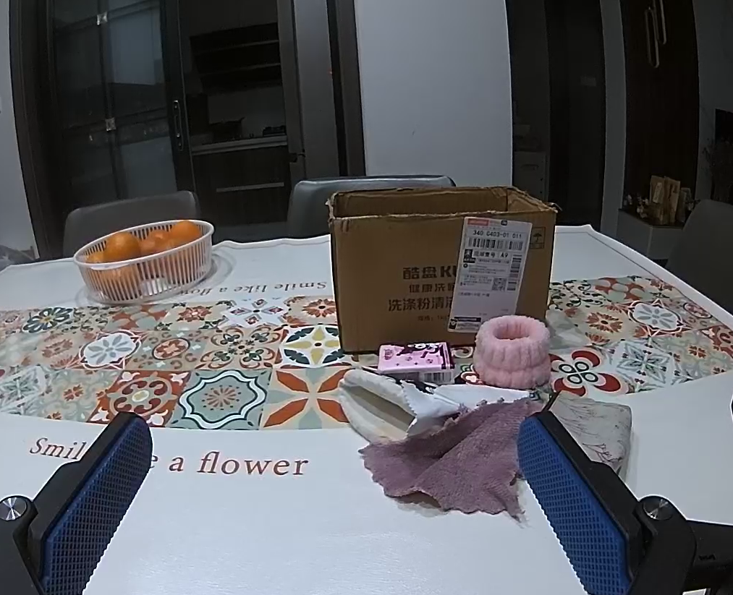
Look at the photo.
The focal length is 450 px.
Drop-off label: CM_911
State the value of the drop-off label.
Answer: CM_911
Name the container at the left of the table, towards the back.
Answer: It is a plastic basket with slatted sides.
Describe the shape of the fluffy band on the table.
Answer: It is a ring with a hole through the middle.
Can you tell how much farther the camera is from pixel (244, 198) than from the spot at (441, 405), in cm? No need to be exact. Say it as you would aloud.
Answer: three hundred sixteen centimetres
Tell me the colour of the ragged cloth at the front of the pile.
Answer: Dusty purple
